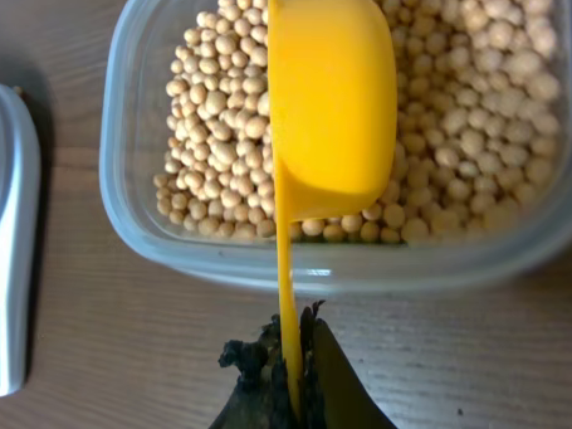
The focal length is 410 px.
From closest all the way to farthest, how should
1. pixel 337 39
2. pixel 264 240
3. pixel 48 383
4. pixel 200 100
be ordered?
1. pixel 337 39
2. pixel 264 240
3. pixel 200 100
4. pixel 48 383

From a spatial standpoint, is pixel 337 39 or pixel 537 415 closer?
pixel 337 39

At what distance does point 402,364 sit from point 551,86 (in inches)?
4.59

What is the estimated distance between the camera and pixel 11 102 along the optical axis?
0.922 ft

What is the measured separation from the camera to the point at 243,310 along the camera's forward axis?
0.678 ft

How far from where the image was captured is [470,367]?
0.157m

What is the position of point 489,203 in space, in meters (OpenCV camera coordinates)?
(0.055, -0.003, 0.111)

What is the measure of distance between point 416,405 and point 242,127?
0.130m

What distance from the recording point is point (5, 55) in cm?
33.1

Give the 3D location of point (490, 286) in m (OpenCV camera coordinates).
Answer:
(0.079, 0.028, 0.157)

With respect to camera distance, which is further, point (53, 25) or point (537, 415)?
point (53, 25)

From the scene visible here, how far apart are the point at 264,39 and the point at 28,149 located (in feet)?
0.679

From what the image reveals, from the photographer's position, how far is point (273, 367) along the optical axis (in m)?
0.078

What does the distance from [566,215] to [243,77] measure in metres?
0.116

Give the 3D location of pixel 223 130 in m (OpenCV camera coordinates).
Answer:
(-0.024, -0.032, 0.155)

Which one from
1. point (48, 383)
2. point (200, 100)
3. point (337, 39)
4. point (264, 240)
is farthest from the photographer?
point (48, 383)

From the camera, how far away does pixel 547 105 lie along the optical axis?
0.346ft

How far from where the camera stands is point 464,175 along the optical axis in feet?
0.385

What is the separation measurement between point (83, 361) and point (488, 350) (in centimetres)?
23.1

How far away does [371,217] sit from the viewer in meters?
0.124

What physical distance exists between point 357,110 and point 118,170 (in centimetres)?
9.6

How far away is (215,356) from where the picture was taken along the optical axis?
0.211 m

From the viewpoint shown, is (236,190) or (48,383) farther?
(48,383)
